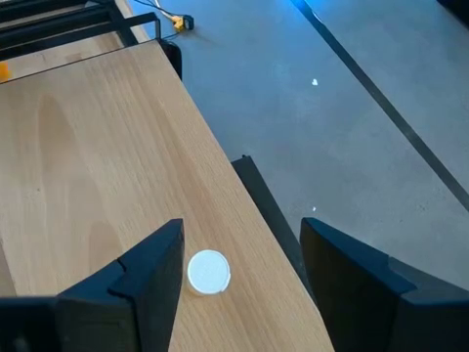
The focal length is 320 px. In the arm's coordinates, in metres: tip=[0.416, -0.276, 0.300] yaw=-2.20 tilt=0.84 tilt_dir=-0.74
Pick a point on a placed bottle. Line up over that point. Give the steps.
Placed bottle: at (210, 272)
Spot straight below the gripper: (216, 276)
Error right in the image ≈ -0.004 m
Error up in the image ≈ 0.002 m
Image right, in the arm's axes = (cos(yaw), sin(yaw)) = (cos(-2.20), sin(-2.20)) = (-0.589, -0.808)
Image up, in the arm's axes = (-sin(yaw), cos(yaw)) = (0.808, -0.589)
Move = error right × image right + error up × image up = -0.004 × (-0.589, -0.808) + 0.002 × (0.808, -0.589) = (0.004, 0.002) m
New position = tip + move = (0.416, -0.276) + (0.004, 0.002) = (0.420, -0.274) m
Distance to move = √(0.004² + 0.002²) = 0.004 m
Lined up to begin with (within 0.02 m)? 0.004 < 0.02, so yes
